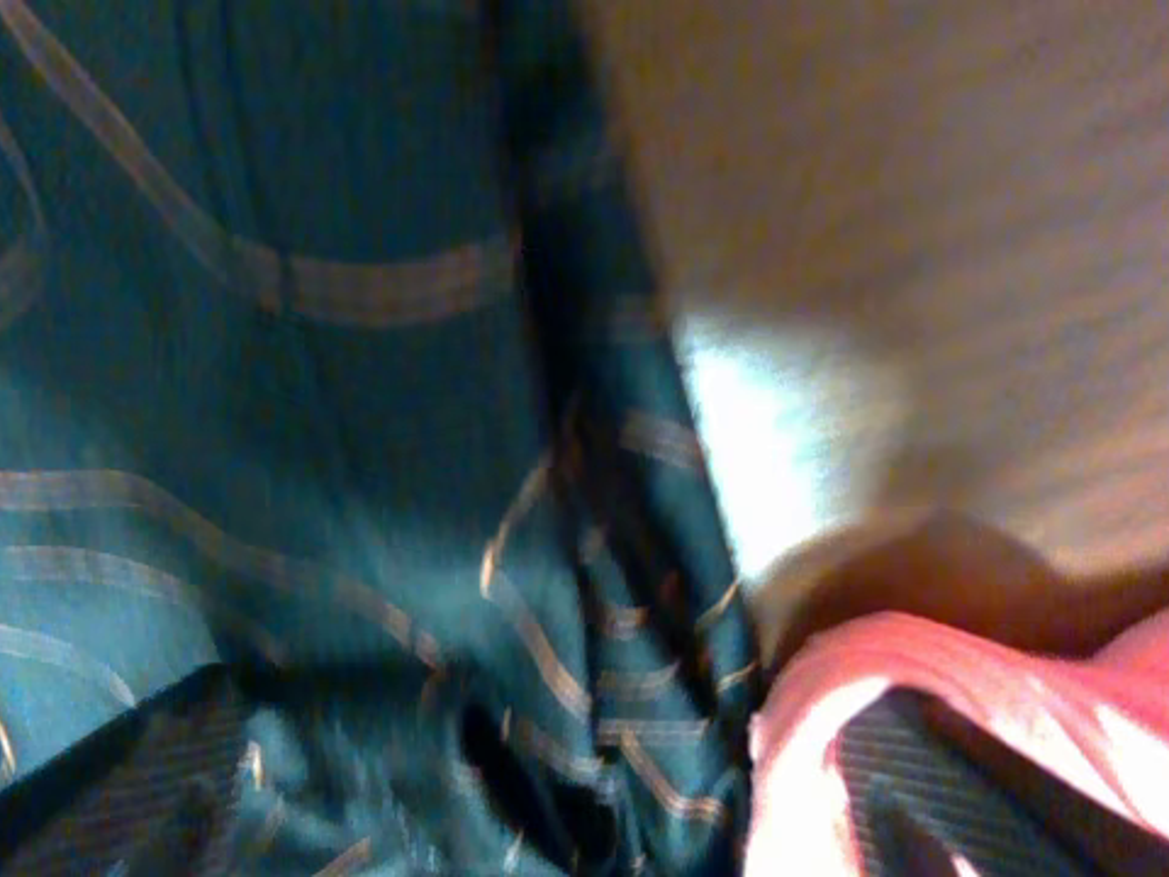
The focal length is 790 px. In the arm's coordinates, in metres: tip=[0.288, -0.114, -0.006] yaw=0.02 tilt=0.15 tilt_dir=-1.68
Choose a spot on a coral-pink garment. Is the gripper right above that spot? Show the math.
Coral-pink garment: at (1123, 683)
Where the gripper would land: (529, 725)
Offset right in the picture: about 0.065 m
Offset up in the picture: about 0.012 m
Picture right, in the arm's axes = (cos(yaw), sin(yaw)) = (cos(0.02), sin(0.02)) = (1.000, 0.020)
Picture up, in the arm's axes = (-sin(yaw), cos(yaw)) = (-0.020, 1.000)
Move = offset right * picture right + offset up * picture up = 0.065 * (1.000, 0.020) + 0.012 * (-0.020, 1.000) = (0.065, 0.013) m
Goal = tip + move = (0.288, -0.114) + (0.065, 0.013) = (0.353, -0.101) m
Length of the move = sqrt(0.065^2 + 0.013^2) = 0.066 m
Lined up (within 0.02 m)? 0.066 >= 0.02, so no
